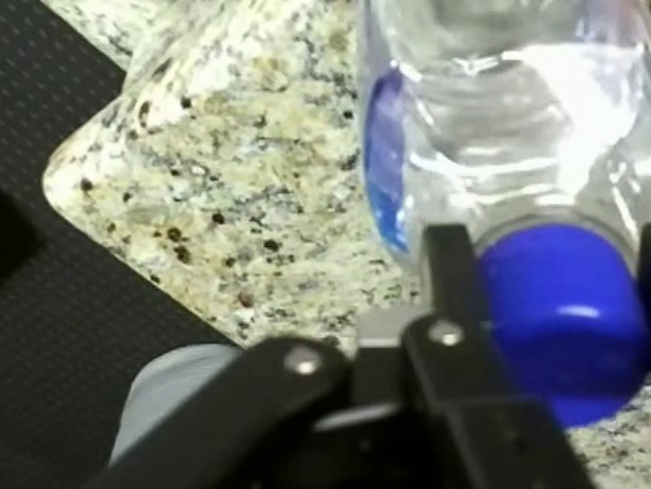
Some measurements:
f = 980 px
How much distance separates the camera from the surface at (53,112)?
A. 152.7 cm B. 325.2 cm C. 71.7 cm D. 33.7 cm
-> A
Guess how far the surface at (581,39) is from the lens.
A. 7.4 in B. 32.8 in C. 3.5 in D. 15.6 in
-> A
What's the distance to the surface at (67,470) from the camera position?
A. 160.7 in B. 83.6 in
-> B
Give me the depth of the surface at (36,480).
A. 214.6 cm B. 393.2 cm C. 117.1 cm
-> A
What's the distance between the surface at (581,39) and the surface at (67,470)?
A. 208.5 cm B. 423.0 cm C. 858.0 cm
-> A
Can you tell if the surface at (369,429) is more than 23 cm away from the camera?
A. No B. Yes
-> A
